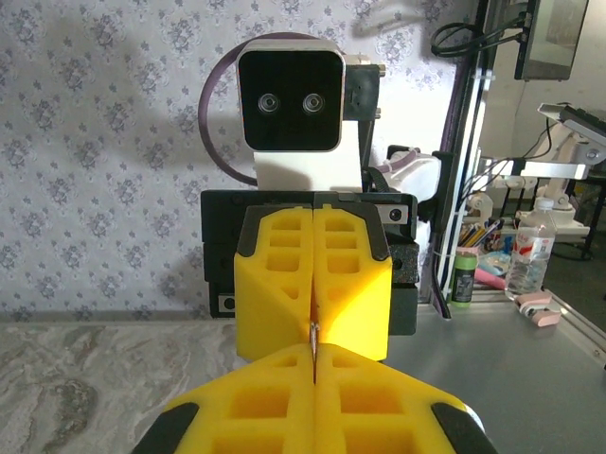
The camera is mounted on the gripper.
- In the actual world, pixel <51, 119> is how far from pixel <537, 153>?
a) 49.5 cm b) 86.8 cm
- b)
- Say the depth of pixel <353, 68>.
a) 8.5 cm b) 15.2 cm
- b)
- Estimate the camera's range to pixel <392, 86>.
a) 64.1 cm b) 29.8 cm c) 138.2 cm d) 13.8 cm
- a)
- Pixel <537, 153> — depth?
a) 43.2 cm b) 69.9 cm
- b)
